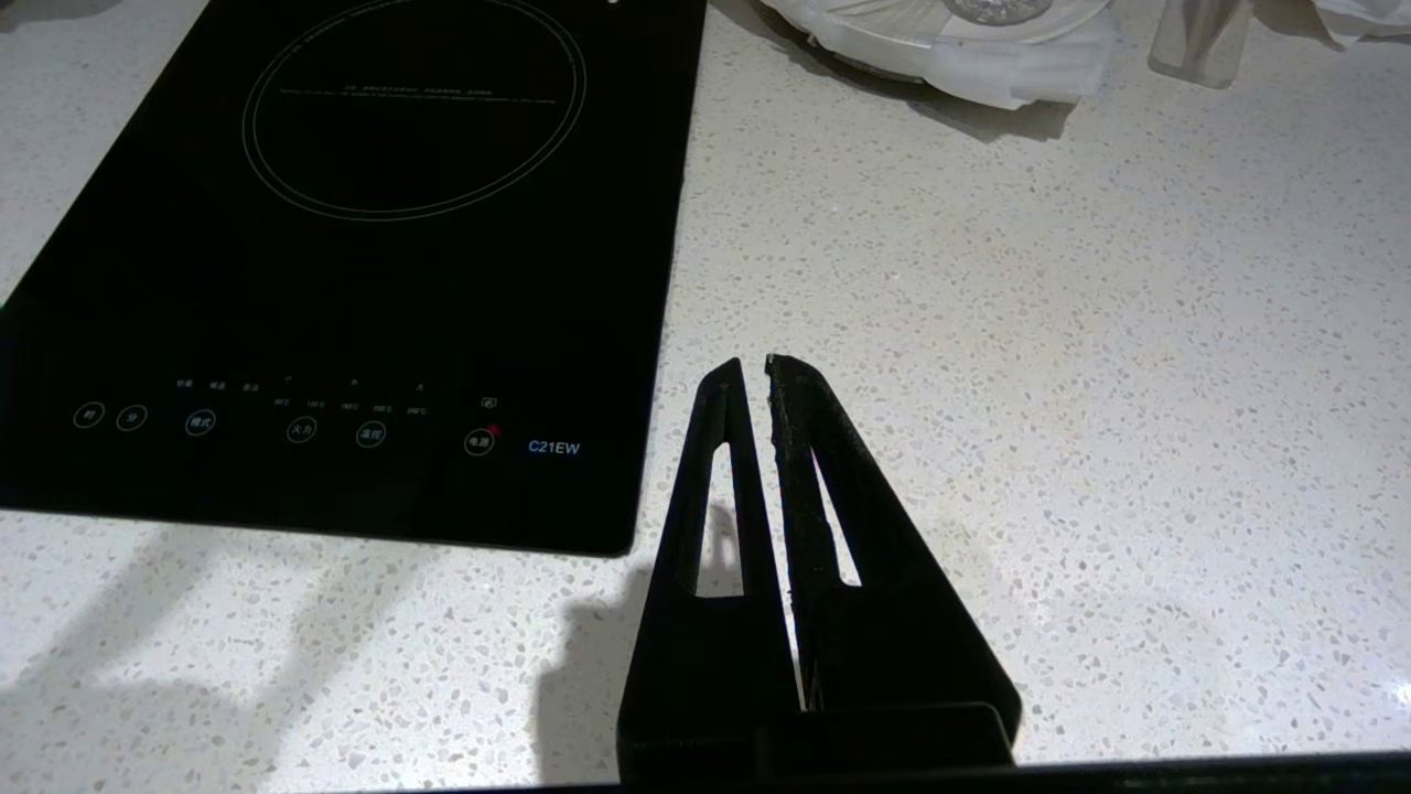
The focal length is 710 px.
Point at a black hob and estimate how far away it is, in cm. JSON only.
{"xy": [331, 318], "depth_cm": 32.5}
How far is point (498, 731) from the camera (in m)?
0.248
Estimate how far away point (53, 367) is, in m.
0.315
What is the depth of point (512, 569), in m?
0.275
